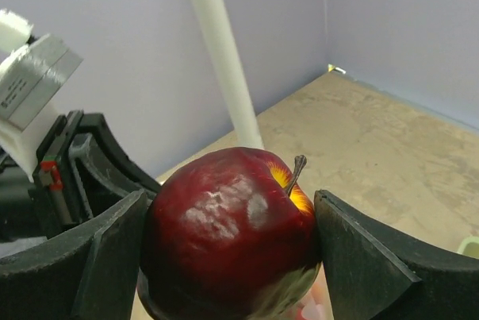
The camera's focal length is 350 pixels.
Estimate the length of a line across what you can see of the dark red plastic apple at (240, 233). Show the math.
Actual size ~ 6.6 cm
Edges: (143, 233), (317, 233)
Size in the image = 317 - 143 = 174 px
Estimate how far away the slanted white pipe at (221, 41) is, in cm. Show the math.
Actual size ~ 2.6 cm
Edges: (207, 46), (234, 38)
Size in the image = sqrt((234 - 207)**2 + (46 - 38)**2) = 28 px
Depth = focal length * actual size / size in the image = 350 * 2.6 / 28 = 32.5 cm
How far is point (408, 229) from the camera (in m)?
0.526
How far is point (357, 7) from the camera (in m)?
0.762
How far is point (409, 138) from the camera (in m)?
0.664
